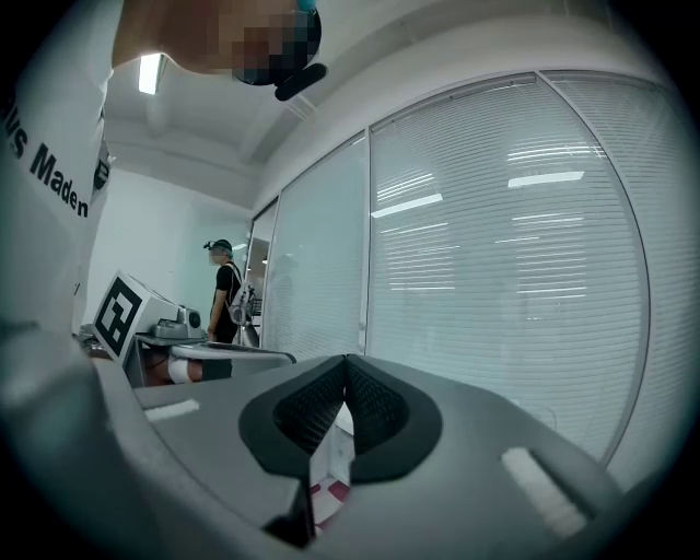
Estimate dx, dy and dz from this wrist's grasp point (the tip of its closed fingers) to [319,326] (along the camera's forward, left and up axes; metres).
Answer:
(0.855, 0.175, -0.250)

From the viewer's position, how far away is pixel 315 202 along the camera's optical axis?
118.9cm

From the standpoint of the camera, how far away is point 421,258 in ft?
2.05

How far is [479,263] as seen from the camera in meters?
0.48

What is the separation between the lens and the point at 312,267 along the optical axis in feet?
3.56

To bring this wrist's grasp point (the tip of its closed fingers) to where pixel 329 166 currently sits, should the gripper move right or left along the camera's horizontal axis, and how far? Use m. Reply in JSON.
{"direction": "left", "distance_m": 0.153}

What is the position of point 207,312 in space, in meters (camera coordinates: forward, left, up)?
(1.785, 1.916, -0.485)

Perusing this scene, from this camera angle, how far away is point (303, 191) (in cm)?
135.1

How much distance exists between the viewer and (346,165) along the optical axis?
102.5cm

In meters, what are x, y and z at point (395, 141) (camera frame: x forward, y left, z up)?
(0.783, -0.262, 0.779)

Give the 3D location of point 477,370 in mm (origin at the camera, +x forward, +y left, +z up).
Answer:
(429, -427, -316)

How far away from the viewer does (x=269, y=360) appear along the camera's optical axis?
109mm

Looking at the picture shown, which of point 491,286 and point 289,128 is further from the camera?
point 289,128

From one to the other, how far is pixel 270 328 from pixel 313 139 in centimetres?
196.3

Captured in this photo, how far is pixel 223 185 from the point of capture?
200.2 cm

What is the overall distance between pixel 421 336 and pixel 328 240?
753mm

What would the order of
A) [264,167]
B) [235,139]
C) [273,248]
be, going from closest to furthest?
[273,248]
[235,139]
[264,167]

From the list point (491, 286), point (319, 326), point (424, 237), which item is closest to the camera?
point (491, 286)

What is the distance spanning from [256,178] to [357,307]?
117.92 inches

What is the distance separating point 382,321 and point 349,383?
626 millimetres

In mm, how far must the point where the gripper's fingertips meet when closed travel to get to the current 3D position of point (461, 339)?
567

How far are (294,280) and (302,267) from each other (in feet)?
0.43

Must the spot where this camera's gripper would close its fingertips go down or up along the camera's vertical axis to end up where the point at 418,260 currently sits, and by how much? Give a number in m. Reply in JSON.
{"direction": "up", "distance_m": 0.114}

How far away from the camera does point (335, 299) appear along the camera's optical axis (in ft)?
2.98

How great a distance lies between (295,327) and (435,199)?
3.755 feet

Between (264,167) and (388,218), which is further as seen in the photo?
(264,167)

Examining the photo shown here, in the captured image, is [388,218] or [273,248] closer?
[388,218]
